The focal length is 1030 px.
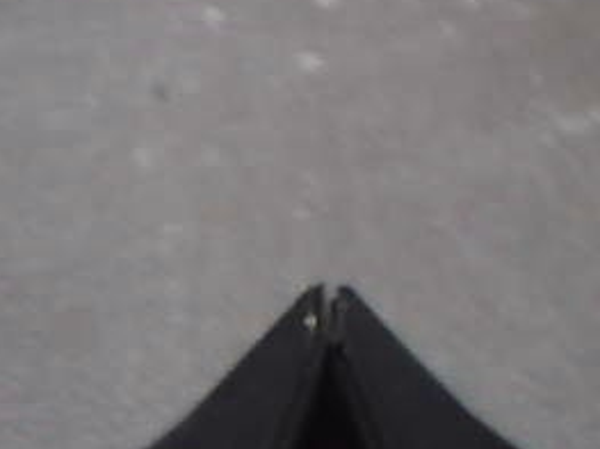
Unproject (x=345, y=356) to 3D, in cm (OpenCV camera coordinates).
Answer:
(0.5, 1.4, 11.2)

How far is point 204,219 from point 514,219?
12.3 centimetres

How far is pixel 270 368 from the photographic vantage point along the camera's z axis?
0.11m

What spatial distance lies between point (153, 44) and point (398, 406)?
0.47 metres

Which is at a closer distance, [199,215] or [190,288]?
[190,288]

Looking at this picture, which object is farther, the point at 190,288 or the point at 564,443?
the point at 190,288

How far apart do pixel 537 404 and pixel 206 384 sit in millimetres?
107

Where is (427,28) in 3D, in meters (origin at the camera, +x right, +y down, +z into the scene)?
(0.067, -0.103, 0.534)

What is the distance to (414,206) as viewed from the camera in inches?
16.29

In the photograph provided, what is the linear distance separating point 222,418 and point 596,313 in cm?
28.0

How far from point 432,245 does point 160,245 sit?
106 mm

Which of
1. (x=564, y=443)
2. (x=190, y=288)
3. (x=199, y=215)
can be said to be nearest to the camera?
(x=564, y=443)

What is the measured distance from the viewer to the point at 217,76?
1.692 ft

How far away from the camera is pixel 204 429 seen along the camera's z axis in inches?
3.79

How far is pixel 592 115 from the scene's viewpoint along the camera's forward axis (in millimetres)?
454

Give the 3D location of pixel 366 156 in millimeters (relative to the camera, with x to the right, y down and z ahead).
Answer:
(29, -29, 445)

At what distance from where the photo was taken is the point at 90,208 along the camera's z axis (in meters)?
0.44

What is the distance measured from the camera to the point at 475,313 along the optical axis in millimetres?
363

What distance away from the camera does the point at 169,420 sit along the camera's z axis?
1.114ft

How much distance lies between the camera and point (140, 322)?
37.7 centimetres

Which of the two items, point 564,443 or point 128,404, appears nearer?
point 564,443

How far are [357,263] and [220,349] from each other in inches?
2.49

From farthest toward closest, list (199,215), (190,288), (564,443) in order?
(199,215) > (190,288) > (564,443)
